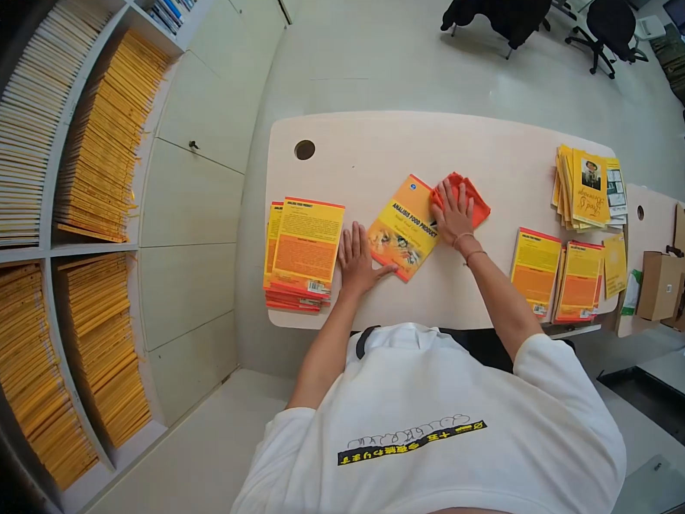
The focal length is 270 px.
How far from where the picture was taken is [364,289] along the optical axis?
0.603 meters

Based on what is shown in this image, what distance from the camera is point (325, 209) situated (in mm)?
641

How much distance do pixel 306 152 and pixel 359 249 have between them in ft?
0.997

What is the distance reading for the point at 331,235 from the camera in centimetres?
64.6

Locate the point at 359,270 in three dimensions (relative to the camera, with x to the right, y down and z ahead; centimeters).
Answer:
(3.9, 3.1, 61.8)

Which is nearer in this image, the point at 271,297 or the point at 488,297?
the point at 488,297

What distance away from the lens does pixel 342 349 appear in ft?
1.556

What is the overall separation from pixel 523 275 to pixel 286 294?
65.7 centimetres

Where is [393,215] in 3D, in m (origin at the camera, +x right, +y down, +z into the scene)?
(0.128, -0.107, 0.662)

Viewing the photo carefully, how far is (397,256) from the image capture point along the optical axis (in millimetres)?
667

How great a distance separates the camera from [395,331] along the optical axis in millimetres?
582

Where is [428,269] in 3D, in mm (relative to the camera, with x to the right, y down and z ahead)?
(222, 32, 662)

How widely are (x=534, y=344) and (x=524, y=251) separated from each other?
41.7cm

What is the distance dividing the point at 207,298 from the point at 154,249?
463 millimetres

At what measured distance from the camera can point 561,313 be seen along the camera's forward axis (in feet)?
1.923

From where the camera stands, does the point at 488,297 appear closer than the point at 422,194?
Yes

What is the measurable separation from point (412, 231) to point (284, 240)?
0.325 m

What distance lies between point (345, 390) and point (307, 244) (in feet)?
1.317

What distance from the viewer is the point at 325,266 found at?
654mm

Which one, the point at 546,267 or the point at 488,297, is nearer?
the point at 488,297

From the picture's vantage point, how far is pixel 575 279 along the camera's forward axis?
1.817 feet
